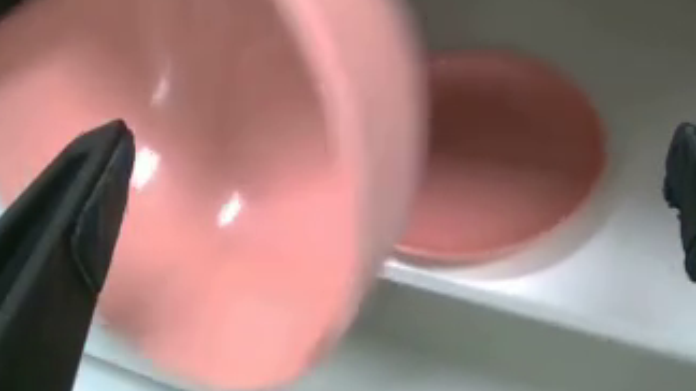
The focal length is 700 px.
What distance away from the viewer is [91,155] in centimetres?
11.0

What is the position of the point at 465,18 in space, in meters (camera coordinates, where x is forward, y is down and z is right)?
(0.479, -0.122, 0.082)

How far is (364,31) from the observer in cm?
12.0

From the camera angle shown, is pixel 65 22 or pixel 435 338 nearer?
pixel 65 22

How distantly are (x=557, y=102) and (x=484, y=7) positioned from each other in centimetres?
12.5

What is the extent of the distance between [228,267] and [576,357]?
47.5 cm

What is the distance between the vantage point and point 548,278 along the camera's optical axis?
1.157 feet

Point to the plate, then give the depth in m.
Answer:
(505, 166), 0.375 m

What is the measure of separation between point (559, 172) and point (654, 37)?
138 millimetres

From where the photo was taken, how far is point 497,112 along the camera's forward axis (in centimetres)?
39.4

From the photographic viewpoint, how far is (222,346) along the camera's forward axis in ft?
0.604

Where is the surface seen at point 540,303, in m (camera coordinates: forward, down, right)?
(0.348, 0.054, 0.095)

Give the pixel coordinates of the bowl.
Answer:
(187, 142)

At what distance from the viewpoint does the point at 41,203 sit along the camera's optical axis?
0.100m

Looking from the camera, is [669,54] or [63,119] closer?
[63,119]

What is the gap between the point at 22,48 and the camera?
0.203m

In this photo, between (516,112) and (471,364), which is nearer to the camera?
(516,112)

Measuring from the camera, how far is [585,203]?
0.372 m

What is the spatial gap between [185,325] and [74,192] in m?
0.098
